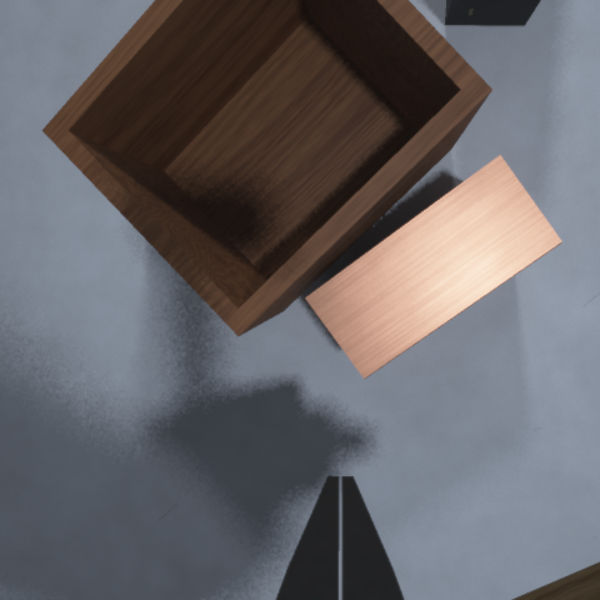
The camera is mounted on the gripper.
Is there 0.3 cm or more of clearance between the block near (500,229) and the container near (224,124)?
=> Yes
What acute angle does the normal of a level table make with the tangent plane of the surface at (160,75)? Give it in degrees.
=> 0°
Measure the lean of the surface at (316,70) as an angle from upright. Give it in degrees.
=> 90°
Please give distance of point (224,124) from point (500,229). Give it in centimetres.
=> 15.4 cm
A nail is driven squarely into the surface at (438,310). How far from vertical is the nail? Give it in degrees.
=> 0°
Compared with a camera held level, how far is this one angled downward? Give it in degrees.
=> 79°
